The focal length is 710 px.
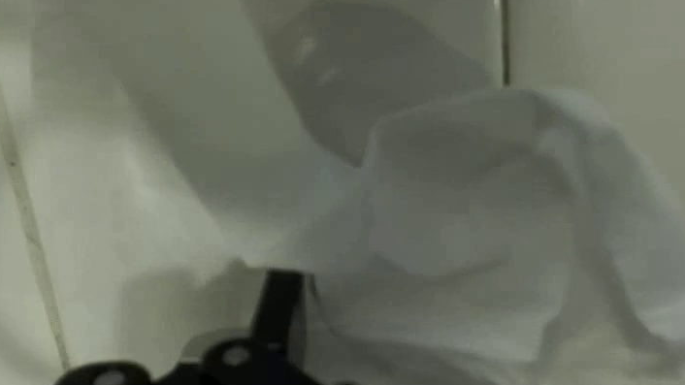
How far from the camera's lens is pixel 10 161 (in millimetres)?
164

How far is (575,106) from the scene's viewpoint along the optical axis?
158 mm

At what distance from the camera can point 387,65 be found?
15.9 cm

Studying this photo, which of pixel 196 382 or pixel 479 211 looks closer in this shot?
pixel 196 382

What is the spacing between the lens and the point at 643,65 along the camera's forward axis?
0.160 meters

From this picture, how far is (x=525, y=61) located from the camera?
0.159 meters

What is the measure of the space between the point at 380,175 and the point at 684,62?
7.4cm

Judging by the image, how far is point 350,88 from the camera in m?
0.160

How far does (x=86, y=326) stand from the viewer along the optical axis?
17.7 centimetres

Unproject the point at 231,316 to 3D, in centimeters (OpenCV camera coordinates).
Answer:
(-2.7, 3.1, 17.7)

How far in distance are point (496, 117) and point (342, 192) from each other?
39 millimetres

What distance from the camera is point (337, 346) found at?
169 mm

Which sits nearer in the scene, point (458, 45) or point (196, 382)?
point (196, 382)

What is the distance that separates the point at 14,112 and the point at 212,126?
0.142 feet

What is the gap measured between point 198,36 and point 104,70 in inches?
0.88

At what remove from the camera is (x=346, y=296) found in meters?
0.167

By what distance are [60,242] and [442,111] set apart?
95 millimetres

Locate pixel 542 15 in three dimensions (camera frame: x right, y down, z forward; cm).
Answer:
(4.4, -3.9, 15.6)

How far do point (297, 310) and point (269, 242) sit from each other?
0.035 metres

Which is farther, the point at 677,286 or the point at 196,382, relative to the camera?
the point at 677,286

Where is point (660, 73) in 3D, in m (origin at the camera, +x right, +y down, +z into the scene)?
(0.073, -0.027, 0.161)
